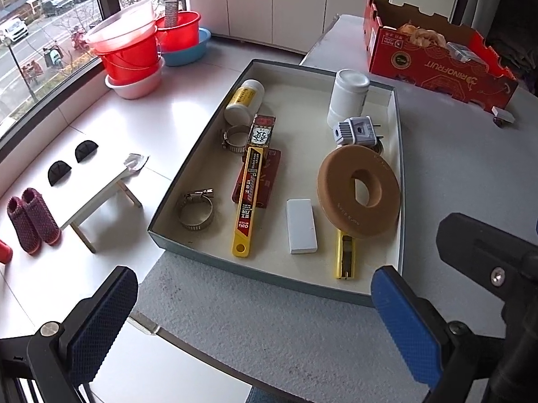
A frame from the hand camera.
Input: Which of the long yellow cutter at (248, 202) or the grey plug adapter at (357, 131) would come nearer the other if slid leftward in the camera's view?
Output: the grey plug adapter
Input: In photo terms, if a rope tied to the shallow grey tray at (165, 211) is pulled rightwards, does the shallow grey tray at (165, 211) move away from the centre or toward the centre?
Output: toward the centre
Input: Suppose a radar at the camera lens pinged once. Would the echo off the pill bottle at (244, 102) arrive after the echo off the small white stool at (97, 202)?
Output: no
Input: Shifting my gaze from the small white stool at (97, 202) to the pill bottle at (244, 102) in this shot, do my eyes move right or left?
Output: right
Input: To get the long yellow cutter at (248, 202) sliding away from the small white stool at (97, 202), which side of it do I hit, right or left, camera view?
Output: left
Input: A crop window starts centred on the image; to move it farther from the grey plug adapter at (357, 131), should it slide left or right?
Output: left
